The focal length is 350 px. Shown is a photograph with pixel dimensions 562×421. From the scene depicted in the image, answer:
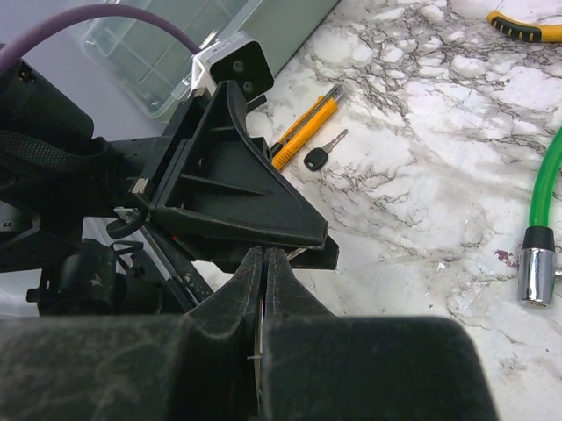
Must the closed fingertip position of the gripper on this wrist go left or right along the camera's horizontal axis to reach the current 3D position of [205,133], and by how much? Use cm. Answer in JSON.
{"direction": "left", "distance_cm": 3.8}

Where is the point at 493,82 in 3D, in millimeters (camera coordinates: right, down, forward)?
(205, -128, 334)

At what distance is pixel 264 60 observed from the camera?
0.251m

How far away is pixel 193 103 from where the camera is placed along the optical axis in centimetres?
21.3

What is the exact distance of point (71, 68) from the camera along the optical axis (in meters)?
0.517

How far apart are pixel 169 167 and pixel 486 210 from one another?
0.855 ft

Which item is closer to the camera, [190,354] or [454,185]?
[190,354]

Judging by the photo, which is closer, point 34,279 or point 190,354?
point 190,354

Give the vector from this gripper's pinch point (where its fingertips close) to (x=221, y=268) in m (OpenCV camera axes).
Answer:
(-0.033, 0.015, 0.066)

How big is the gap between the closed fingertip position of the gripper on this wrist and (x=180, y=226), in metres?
0.054

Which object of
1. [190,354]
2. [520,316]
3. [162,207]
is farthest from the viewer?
[520,316]

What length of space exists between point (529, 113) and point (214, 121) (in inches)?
11.15

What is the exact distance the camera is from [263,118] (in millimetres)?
490

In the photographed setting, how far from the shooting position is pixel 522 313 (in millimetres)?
253

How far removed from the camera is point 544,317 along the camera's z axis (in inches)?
9.68

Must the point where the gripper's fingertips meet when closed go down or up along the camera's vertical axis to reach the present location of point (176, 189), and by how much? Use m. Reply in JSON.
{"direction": "up", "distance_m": 0.031}

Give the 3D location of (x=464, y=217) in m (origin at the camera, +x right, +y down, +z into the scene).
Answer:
(0.159, 0.004, 0.300)

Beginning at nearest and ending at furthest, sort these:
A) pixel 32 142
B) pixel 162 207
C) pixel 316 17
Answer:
pixel 162 207 → pixel 32 142 → pixel 316 17

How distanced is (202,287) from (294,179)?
0.579 feet

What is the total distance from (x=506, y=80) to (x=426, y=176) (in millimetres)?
121

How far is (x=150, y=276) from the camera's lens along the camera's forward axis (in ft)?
1.543

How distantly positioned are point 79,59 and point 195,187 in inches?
18.97

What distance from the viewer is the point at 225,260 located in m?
0.202

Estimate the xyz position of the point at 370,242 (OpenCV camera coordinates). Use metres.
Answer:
(0.084, 0.029, 0.337)

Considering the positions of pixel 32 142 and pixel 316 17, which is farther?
pixel 316 17

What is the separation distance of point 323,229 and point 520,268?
0.616ft

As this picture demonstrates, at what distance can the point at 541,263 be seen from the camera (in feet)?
0.793
